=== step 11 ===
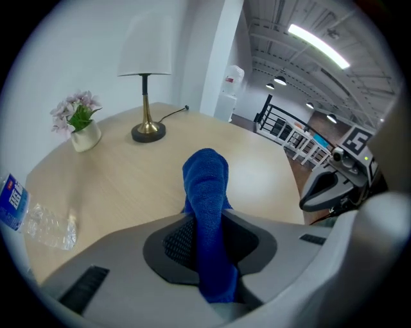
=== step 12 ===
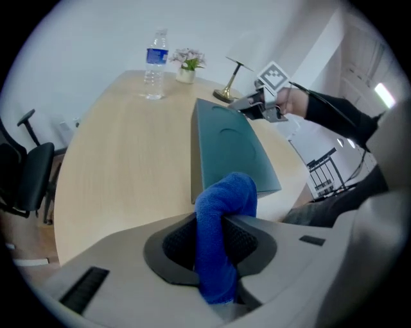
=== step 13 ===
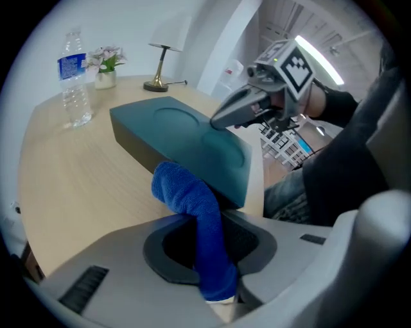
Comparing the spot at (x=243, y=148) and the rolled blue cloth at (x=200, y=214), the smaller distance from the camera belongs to the rolled blue cloth at (x=200, y=214).
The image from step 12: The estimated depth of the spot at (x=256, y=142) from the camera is 19.2 centimetres.
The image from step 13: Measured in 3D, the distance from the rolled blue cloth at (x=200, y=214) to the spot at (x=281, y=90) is 19.0 centimetres.
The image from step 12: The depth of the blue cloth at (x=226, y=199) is 9.5 centimetres.
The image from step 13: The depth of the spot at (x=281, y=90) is 9.7 centimetres.
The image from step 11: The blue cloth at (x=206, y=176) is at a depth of 10.0 centimetres.
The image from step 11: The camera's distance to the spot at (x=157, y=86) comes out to 59.7 centimetres.
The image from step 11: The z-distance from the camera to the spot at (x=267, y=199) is 23.1 centimetres.
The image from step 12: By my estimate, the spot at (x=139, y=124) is 20.3 centimetres from the camera.
